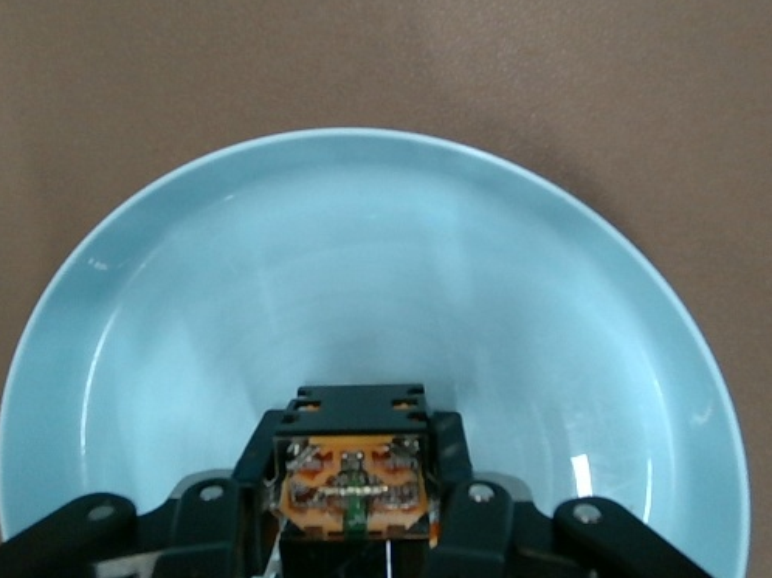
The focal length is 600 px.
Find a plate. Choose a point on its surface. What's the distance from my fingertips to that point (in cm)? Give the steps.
Where the fingertips would meet: at (361, 466), depth ≈ 16.4 cm
Plate: at (320, 256), depth ≈ 16.0 cm
Ahead = object depth - fingertip depth = 16.0 - 16.4 = -0.4 cm
Right of the fingertips ≈ -1.0 cm
Down from the fingertips ≈ -5.8 cm
Straight-line distance = √(ahead² + right² + down²) = √((-0.4)² + (-1.0)² + (-5.8)²) = 5.9 cm
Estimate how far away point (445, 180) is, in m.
0.15
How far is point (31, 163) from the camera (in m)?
0.17
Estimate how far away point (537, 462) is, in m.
0.16
